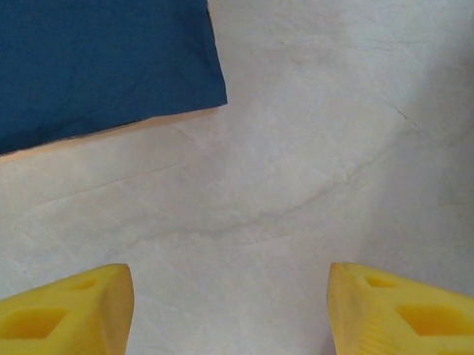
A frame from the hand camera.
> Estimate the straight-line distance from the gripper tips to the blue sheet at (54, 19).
22.1 centimetres
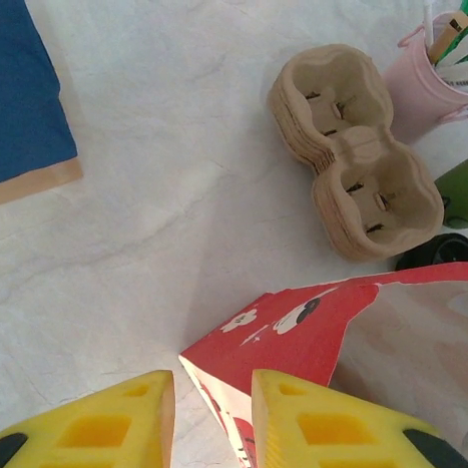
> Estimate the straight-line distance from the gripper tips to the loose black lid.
40.2 centimetres
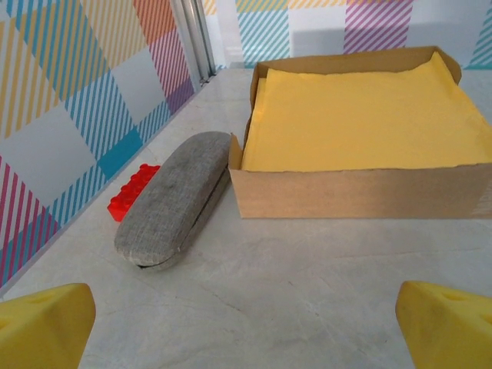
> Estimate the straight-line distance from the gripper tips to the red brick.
22.3 centimetres
